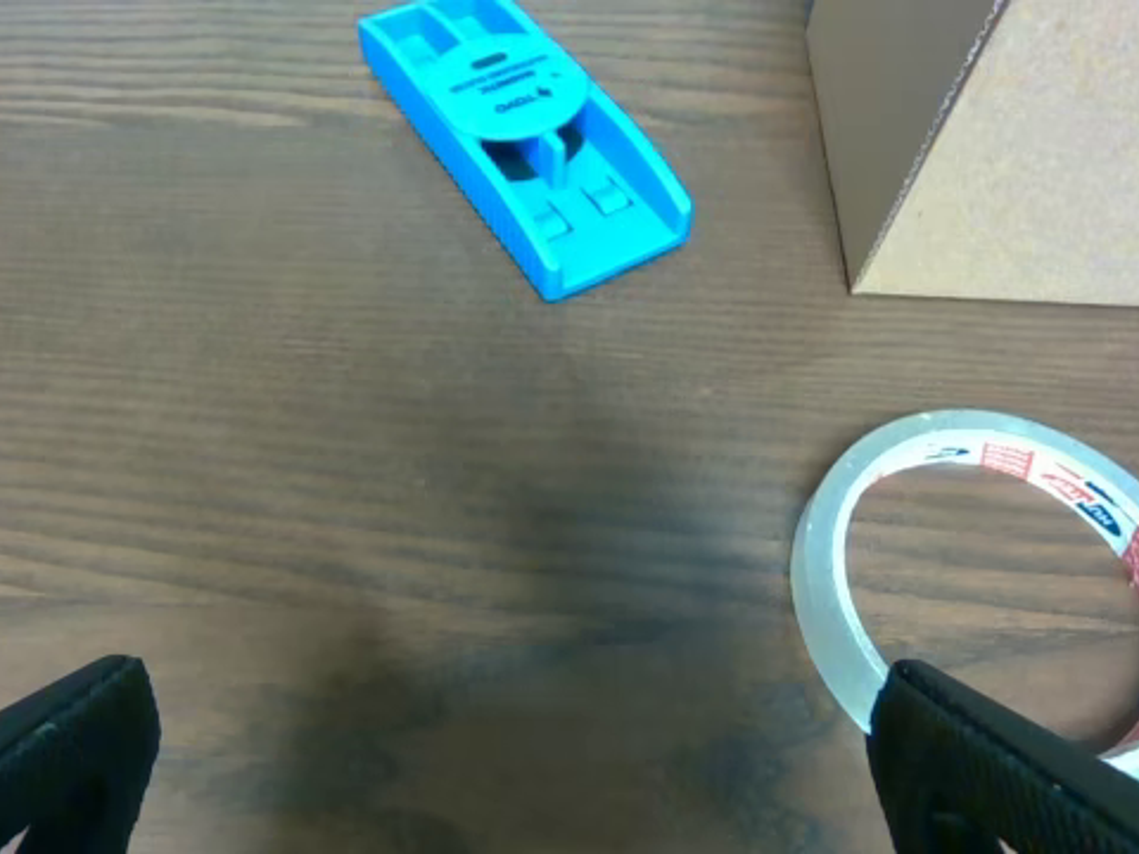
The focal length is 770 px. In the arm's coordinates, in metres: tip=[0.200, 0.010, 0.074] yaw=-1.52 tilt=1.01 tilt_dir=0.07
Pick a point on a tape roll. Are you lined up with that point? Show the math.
Tape roll: at (957, 437)
Spot straight below the gripper: (513, 785)
Offset right in the image ≈ 0.114 m
Offset up in the image ≈ 0.081 m
Image right, in the arm's axes = (cos(yaw), sin(yaw)) = (cos(-1.52), sin(-1.52)) = (0.051, -0.999)
Image up, in the arm's axes = (-sin(yaw), cos(yaw)) = (0.999, 0.051)
Move = offset right * image right + offset up * image up = 0.114 * (0.051, -0.999) + 0.081 * (0.999, 0.051) = (0.087, -0.110) m
New position = tip + move = (0.200, 0.010) + (0.087, -0.110) = (0.287, -0.100) m
Length of the move = sqrt(0.087^2 + (-0.110)^2) = 0.140 m
Lined up (within 0.02 m)? 0.140 >= 0.02, so no
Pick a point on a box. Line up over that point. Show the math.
Box: at (1040, 122)
Spot straight below the gripper: (513, 785)
Offset right in the image ≈ 0.123 m
Offset up in the image ≈ 0.132 m
Image right, in the arm's axes = (cos(yaw), sin(yaw)) = (cos(-1.52), sin(-1.52)) = (0.051, -0.999)
Image up, in the arm's axes = (-sin(yaw), cos(yaw)) = (0.999, 0.051)
Move = offset right * image right + offset up * image up = 0.123 * (0.051, -0.999) + 0.132 * (0.999, 0.051) = (0.138, -0.116) m
New position = tip + move = (0.200, 0.010) + (0.138, -0.116) = (0.338, -0.106) m
Length of the move = sqrt(0.138^2 + (-0.116)^2) = 0.180 m
Lined up to begin with (within 0.02 m)? 0.180 >= 0.02, so no
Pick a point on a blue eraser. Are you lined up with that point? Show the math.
Blue eraser: at (561, 174)
Spot straight below the gripper: (513, 785)
Offset right in the image ≈ 0.015 m
Offset up in the image ≈ 0.175 m
Image right, in the arm's axes = (cos(yaw), sin(yaw)) = (cos(-1.52), sin(-1.52)) = (0.051, -0.999)
Image up, in the arm's axes = (-sin(yaw), cos(yaw)) = (0.999, 0.051)
Move = offset right * image right + offset up * image up = 0.015 * (0.051, -0.999) + 0.175 * (0.999, 0.051) = (0.176, -0.006) m
New position = tip + move = (0.200, 0.010) + (0.176, -0.006) = (0.376, 0.004) m
Length of the move = sqrt(0.176^2 + (-0.006)^2) = 0.176 m
Lined up (within 0.02 m)? 0.176 >= 0.02, so no
